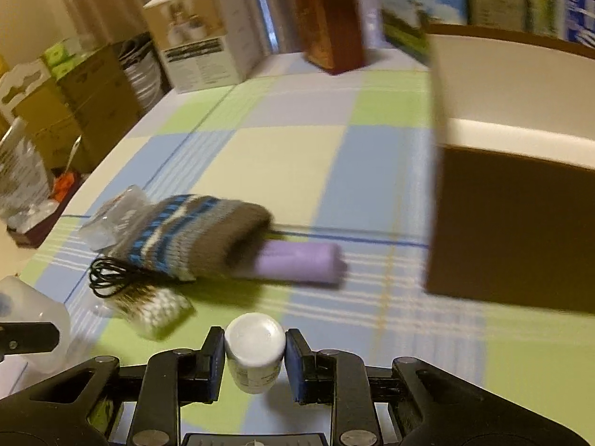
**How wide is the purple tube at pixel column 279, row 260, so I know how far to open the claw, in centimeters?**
2.9 centimeters.

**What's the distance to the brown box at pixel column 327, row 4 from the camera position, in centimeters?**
40.1 centimeters.

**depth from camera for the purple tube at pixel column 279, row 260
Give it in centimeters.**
25.9 centimeters.

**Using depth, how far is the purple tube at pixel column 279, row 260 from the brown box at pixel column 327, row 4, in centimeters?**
39.0 centimeters.

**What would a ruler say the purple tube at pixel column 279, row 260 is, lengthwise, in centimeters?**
6.7 centimeters.

